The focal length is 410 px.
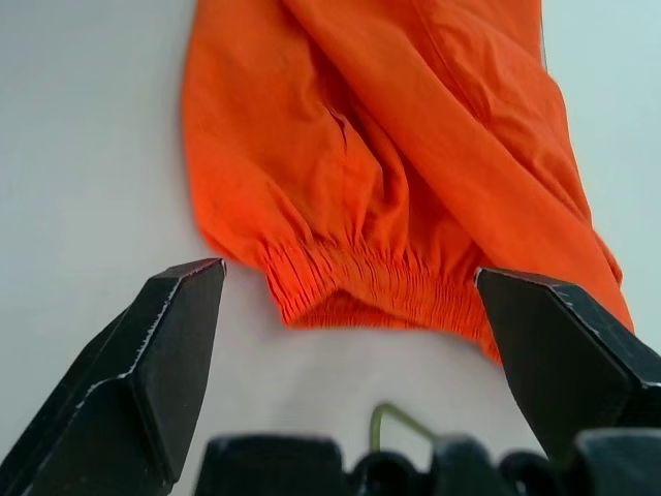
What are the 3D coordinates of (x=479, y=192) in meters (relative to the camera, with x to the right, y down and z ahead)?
(0.071, -0.025, 0.187)

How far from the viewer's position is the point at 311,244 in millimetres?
162

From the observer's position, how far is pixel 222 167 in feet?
0.533

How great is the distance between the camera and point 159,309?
2.65 inches

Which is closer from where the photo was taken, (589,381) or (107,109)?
(589,381)

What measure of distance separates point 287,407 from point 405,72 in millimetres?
156

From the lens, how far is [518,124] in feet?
0.672

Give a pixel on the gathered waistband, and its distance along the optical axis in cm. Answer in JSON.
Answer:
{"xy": [356, 284], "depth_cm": 17.2}

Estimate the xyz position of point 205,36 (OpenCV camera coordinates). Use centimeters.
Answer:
(-5.5, -9.6, 18.4)

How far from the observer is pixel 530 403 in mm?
79

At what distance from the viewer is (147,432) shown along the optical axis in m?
0.061

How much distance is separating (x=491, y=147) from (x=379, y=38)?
7.5cm

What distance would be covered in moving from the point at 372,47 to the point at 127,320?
6.92 inches

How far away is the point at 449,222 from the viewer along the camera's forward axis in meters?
0.201

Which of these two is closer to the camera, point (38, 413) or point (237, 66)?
point (38, 413)

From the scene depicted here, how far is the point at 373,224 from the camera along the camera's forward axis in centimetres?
18.0

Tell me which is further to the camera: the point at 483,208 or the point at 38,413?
the point at 483,208

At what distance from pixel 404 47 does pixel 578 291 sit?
6.28 inches
